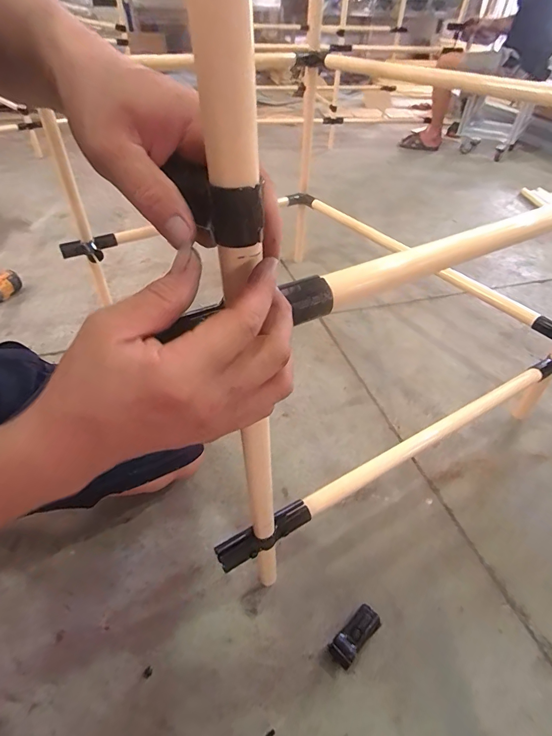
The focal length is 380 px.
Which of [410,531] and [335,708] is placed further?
[410,531]

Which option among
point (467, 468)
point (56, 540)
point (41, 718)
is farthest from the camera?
point (467, 468)

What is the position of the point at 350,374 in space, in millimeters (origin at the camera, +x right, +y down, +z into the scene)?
(184, 17, 935)

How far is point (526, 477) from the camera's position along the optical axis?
30.44 inches

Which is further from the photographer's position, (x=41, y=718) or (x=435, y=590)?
(x=435, y=590)

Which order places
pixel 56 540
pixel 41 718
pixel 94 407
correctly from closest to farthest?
pixel 94 407 < pixel 41 718 < pixel 56 540

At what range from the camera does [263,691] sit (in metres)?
0.52

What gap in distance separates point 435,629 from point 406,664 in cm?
6.7

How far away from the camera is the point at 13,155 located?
219.0cm

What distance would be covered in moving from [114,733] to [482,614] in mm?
544

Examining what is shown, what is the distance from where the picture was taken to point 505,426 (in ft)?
2.77

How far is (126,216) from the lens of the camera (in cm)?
156.8

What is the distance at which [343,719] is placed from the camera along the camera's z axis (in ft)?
1.64

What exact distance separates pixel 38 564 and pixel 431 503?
68.0 cm

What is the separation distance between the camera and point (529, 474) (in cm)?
77.9

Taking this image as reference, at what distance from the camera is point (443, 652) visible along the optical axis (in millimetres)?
551

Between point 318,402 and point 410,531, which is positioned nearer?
point 410,531

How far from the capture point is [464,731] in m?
0.49

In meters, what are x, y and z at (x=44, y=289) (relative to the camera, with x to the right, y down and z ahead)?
(-0.730, -0.246, 1.192)

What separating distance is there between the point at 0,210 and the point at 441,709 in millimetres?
2167

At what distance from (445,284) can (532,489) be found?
2.189ft

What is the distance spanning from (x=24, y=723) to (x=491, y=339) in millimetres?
1229

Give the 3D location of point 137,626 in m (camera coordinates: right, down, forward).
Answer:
(-0.201, 0.376, 0.550)
